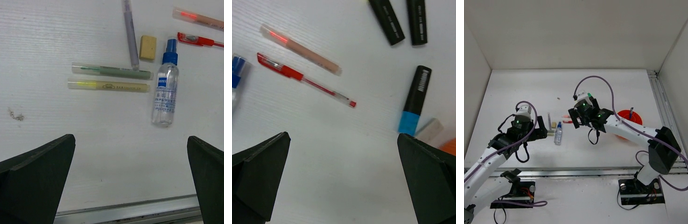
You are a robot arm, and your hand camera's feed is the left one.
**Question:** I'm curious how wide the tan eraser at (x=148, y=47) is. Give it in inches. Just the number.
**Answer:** 0.9

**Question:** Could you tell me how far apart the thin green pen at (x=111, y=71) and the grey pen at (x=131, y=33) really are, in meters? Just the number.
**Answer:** 0.064

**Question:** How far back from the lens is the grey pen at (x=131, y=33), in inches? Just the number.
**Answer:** 10.6

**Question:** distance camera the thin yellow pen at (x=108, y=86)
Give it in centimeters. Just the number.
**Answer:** 26.5

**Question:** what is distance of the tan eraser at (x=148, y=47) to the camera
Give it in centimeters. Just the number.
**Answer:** 27.4

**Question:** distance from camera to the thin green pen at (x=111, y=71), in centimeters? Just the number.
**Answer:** 26.6

